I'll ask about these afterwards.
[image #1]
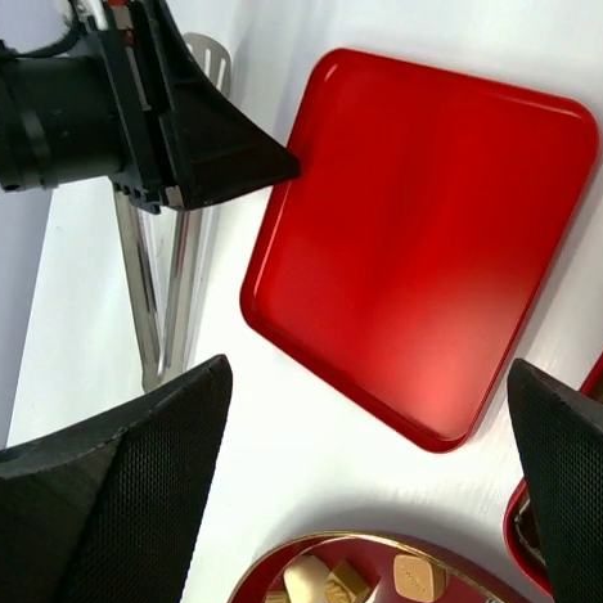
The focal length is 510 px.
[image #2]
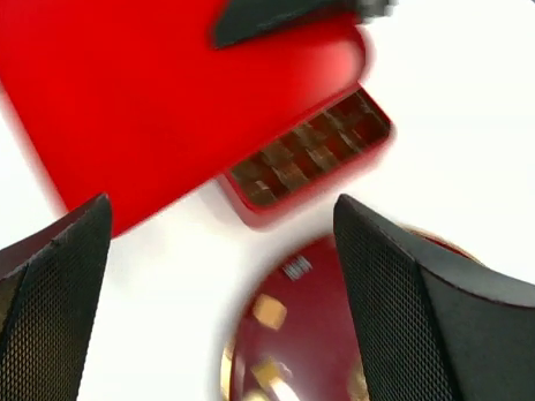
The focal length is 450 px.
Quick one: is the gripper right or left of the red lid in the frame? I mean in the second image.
right
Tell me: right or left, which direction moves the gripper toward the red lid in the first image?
right
